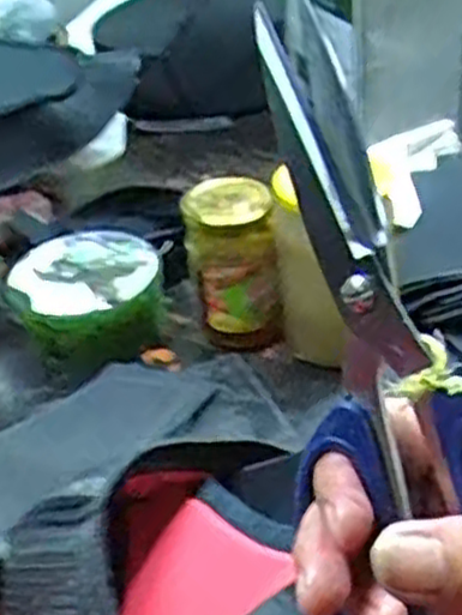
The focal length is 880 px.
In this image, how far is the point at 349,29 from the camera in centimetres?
71.9

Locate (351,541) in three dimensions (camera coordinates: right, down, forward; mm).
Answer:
(33, 65, 241)

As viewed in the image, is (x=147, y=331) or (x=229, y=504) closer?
(x=229, y=504)

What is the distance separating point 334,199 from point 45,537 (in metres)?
0.203

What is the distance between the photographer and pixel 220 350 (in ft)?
2.059

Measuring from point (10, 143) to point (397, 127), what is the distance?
341 millimetres

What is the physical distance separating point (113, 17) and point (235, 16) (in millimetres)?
167

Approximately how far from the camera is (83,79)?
72.1 cm

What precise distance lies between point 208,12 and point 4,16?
0.198m

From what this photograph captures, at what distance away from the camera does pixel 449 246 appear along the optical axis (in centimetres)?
78.5

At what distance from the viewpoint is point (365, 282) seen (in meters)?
0.240

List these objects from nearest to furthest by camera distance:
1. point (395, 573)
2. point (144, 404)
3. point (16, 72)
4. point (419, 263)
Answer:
point (395, 573), point (144, 404), point (16, 72), point (419, 263)

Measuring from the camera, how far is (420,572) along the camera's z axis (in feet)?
0.688

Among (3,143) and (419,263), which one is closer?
(3,143)

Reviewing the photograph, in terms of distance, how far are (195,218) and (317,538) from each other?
360 mm

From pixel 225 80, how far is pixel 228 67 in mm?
13

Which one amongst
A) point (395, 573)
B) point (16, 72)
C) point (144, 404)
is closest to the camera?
point (395, 573)

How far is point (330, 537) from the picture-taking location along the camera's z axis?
239 mm

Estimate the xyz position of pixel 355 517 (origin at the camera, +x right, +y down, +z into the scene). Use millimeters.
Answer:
(34, 58, 240)

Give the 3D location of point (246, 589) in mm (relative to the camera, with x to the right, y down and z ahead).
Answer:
(6, 114, 355)

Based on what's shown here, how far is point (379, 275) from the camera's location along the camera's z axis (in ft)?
0.781

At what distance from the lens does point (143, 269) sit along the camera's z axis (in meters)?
0.615

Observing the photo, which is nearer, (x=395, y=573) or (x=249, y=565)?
(x=395, y=573)
